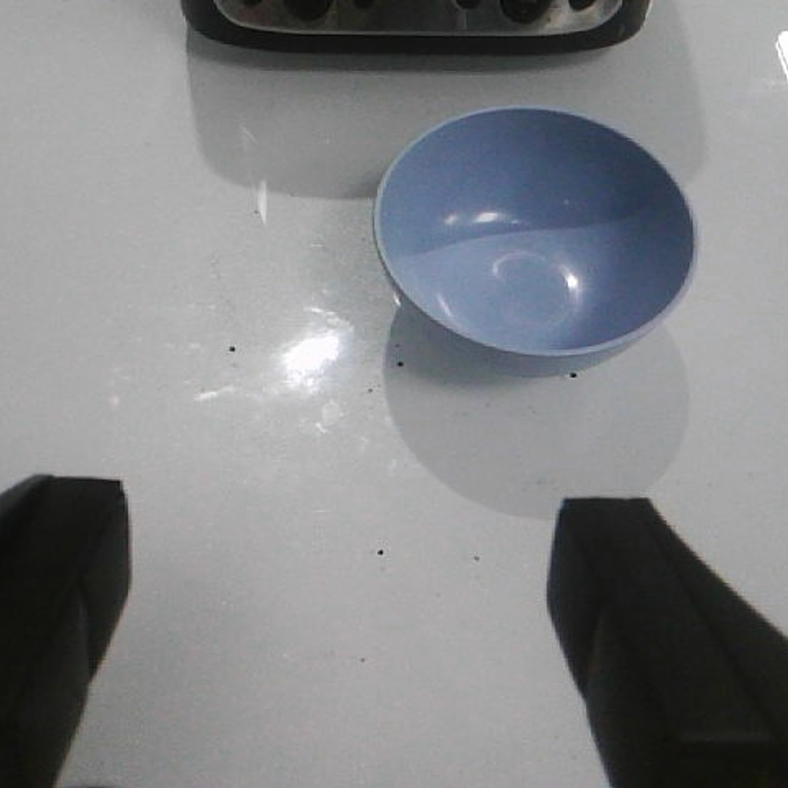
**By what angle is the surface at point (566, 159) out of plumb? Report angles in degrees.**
~20 deg

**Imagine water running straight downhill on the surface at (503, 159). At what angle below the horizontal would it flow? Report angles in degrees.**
~69 deg

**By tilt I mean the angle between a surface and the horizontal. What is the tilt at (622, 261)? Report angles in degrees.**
~61 deg

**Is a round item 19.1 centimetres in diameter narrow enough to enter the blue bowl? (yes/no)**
no

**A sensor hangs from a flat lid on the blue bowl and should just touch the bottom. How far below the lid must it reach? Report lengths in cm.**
~5.5 centimetres

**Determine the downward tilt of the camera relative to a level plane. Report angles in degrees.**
~62 deg

